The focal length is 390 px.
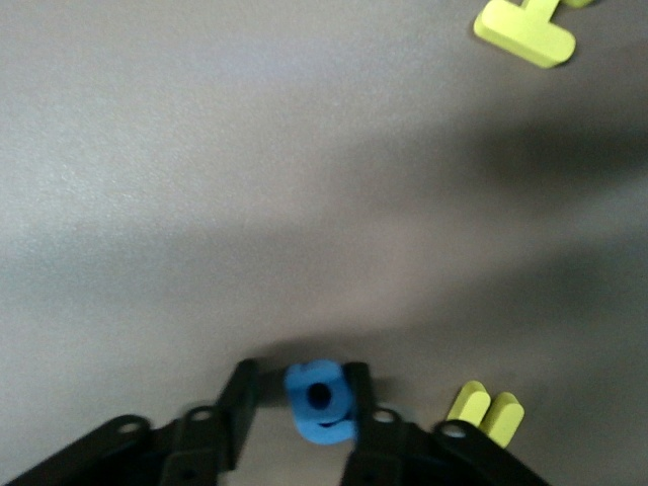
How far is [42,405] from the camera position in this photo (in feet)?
0.52

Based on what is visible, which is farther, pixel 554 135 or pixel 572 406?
pixel 572 406

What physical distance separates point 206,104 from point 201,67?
12mm

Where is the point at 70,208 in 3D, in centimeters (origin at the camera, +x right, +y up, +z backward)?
(-9.4, 1.4, -14.3)

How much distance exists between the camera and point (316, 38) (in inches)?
5.16

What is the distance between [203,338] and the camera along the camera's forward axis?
0.15 m

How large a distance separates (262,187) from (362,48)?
0.06 m

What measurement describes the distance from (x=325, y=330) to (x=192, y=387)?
0.193 ft

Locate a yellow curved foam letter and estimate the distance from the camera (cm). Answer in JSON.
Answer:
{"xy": [504, 417], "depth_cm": 15.0}

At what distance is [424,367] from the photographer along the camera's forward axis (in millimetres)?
154

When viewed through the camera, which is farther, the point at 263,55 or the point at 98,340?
the point at 98,340

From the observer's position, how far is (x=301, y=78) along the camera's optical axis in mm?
134

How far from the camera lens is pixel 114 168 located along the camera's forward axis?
0.460 feet

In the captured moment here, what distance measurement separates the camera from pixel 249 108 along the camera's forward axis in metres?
0.14

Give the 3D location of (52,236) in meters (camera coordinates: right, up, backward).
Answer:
(-0.103, 0.004, -0.145)

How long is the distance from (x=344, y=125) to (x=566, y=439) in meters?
0.15

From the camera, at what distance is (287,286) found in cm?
14.8

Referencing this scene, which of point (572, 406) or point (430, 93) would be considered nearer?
point (430, 93)
